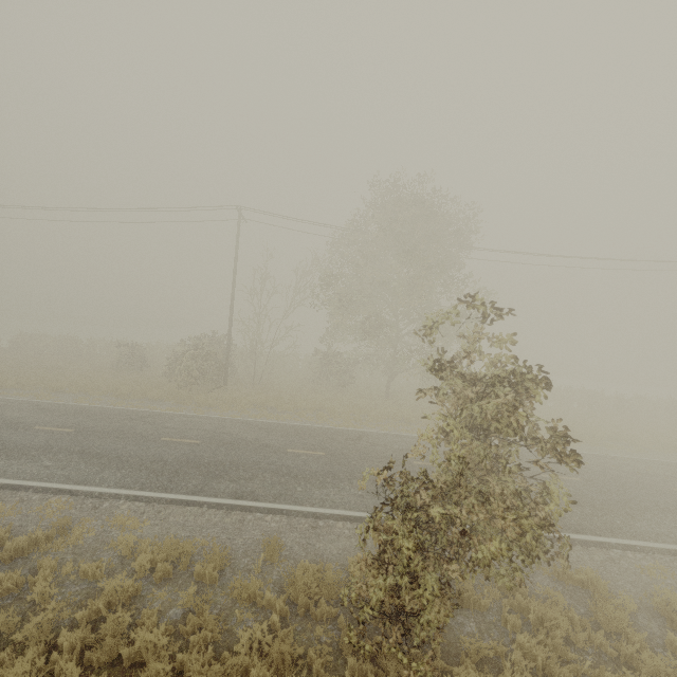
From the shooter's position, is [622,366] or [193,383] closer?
[193,383]

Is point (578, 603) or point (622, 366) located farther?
point (622, 366)

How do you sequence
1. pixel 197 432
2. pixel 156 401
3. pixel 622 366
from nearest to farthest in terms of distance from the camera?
pixel 197 432 → pixel 156 401 → pixel 622 366

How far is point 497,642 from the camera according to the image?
20.8 feet

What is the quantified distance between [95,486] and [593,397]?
31.7 meters

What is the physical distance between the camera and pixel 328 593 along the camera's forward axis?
687 cm

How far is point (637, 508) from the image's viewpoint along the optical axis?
11352mm

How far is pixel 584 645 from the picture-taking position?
20.7 ft

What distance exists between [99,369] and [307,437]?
56.8 feet

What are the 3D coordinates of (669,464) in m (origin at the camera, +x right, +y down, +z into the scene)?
(15.51, 5.93, 15.88)

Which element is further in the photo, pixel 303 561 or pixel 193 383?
pixel 193 383

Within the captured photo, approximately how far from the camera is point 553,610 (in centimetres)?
669

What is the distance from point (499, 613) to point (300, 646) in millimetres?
4280

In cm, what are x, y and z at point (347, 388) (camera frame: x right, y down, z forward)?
(69, 384, 2586)

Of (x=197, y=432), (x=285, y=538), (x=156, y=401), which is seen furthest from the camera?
(x=156, y=401)

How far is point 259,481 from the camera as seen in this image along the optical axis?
35.7ft

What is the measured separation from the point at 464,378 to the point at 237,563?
21.4 feet

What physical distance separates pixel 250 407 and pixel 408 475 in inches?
584

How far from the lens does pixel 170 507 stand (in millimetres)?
9430

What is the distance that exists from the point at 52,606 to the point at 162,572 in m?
1.77

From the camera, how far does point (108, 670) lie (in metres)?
5.42

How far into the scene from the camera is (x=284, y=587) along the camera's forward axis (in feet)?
23.4
